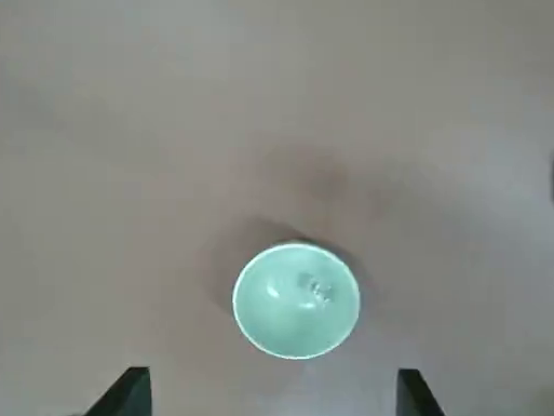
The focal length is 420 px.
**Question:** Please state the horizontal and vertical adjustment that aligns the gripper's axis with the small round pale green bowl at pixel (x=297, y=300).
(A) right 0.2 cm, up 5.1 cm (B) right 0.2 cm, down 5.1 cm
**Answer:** B

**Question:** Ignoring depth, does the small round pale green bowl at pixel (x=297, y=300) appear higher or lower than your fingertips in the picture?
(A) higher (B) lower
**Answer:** A

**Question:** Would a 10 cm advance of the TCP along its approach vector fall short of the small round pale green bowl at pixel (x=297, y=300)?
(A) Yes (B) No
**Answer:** A

